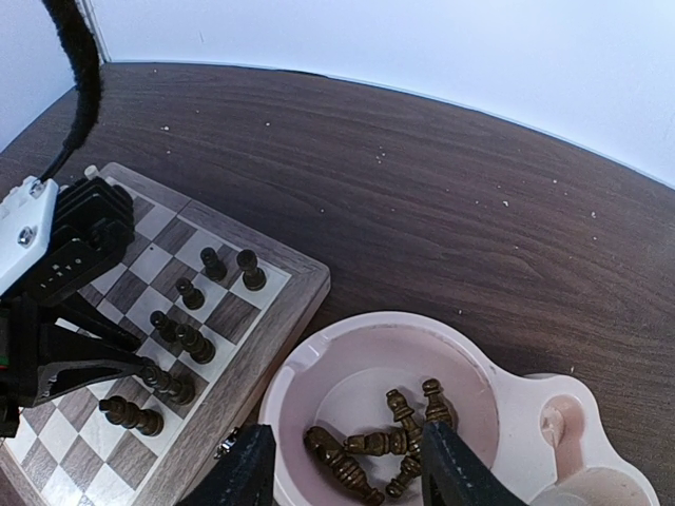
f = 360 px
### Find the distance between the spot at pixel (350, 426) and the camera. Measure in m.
I'd estimate 0.214 meters.

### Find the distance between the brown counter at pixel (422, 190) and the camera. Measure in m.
I'd estimate 0.340 meters.

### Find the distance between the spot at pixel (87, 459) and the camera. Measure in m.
I'd estimate 0.168 meters.

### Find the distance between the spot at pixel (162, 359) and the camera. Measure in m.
I'd estimate 0.215 meters.

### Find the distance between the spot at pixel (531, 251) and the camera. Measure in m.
I'd estimate 0.299 meters.

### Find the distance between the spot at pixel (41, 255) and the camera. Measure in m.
I'd estimate 0.087 meters.

